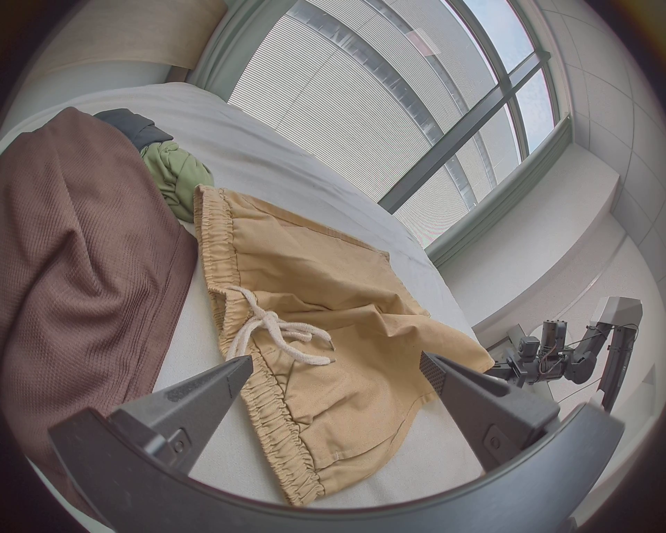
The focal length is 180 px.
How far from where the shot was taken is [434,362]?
0.253ft

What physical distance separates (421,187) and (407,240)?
602 millimetres

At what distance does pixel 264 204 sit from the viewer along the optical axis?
257 millimetres

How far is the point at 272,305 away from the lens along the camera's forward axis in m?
0.155

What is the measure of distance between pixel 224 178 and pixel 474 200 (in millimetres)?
2019

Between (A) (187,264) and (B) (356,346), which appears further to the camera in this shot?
(B) (356,346)

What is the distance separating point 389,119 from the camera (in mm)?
955

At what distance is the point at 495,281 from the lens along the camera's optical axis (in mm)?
1423

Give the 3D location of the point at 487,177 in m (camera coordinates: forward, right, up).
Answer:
(1.250, 1.454, 0.843)

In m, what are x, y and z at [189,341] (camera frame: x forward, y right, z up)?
(0.113, -0.114, -0.059)

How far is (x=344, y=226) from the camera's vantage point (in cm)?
46.5

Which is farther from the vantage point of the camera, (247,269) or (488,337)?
(488,337)

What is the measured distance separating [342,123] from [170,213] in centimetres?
119.3

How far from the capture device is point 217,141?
1.009ft

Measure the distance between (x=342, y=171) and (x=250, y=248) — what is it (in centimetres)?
125.8

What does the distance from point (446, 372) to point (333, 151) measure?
1.309m

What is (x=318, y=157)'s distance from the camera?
43.24 inches

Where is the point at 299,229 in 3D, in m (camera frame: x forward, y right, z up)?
(0.302, -0.057, 0.065)

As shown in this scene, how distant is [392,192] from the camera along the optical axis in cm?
137.8

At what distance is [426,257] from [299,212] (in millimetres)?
1177

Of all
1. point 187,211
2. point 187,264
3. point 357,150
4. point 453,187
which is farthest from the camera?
point 453,187

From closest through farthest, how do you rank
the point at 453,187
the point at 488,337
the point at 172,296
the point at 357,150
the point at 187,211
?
the point at 172,296, the point at 187,211, the point at 357,150, the point at 453,187, the point at 488,337

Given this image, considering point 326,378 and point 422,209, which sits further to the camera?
point 422,209
